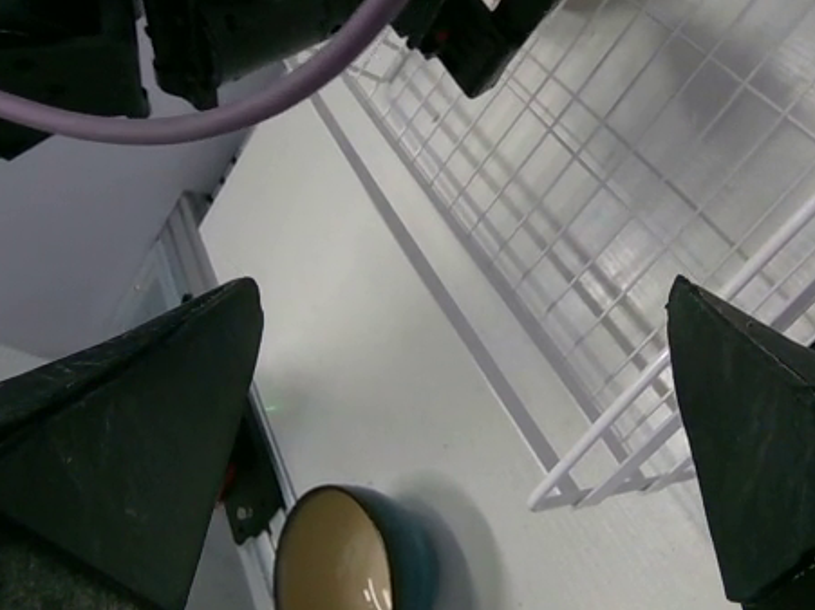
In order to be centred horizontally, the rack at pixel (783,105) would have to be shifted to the left.
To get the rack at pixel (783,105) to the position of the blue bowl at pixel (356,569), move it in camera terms 24.5 cm to the left, 30.5 cm down and 12.2 cm forward.
